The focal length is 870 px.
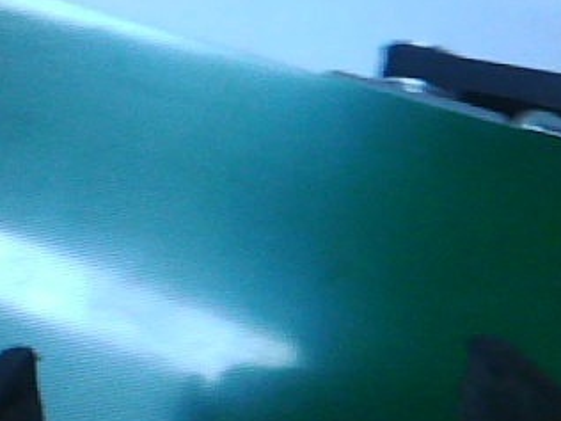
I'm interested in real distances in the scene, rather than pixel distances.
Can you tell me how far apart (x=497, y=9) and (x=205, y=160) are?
13.8cm

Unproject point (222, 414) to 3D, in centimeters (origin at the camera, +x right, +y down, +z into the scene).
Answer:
(-1.4, 4.9, 21.1)

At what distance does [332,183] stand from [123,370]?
0.069m

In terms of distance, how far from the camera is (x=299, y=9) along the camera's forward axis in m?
0.307

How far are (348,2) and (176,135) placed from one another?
0.365 ft

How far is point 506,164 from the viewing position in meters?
0.222

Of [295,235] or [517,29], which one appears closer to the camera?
[295,235]

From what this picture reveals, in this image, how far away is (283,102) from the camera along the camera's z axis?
22.7 cm

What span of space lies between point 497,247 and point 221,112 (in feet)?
0.254

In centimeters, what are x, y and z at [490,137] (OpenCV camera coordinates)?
(5.3, -1.9, 22.3)

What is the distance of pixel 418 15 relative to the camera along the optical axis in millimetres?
306

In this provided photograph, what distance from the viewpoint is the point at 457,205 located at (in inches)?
8.68

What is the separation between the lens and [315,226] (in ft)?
0.722

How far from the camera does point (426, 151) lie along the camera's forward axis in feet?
0.732

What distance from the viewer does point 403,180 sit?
222 mm

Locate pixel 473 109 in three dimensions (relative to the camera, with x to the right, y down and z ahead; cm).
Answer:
(5.0, -2.6, 22.7)

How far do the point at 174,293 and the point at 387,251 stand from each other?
5.4 cm

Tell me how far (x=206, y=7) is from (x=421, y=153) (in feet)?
0.394

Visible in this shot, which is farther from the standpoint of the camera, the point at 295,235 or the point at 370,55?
the point at 370,55

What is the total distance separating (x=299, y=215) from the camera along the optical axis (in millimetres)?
221

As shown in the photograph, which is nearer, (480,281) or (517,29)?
(480,281)
